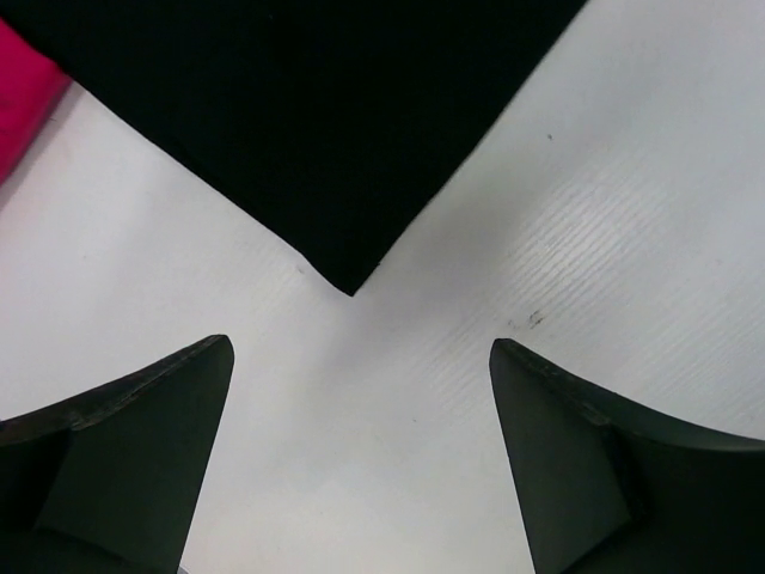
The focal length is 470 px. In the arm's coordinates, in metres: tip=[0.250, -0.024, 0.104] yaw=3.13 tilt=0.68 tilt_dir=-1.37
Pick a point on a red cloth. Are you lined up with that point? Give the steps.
Red cloth: at (32, 83)
Spot straight below the gripper: (397, 290)
Offset right in the picture: about -0.169 m
Offset up in the picture: about 0.097 m
Picture right, in the arm's axes = (cos(yaw), sin(yaw)) = (cos(3.13), sin(3.13)) = (-1.000, 0.012)
Picture up, in the arm's axes = (-sin(yaw), cos(yaw)) = (-0.012, -1.000)
Move = offset right * picture right + offset up * picture up = -0.169 * (-1.000, 0.012) + 0.097 * (-0.012, -1.000) = (0.168, -0.099) m
Target = tip + move = (0.250, -0.024) + (0.168, -0.099) = (0.418, -0.123) m
Distance to move = sqrt(0.168^2 + (-0.099)^2) = 0.195 m
Lined up (within 0.02 m)? 0.195 >= 0.02, so no
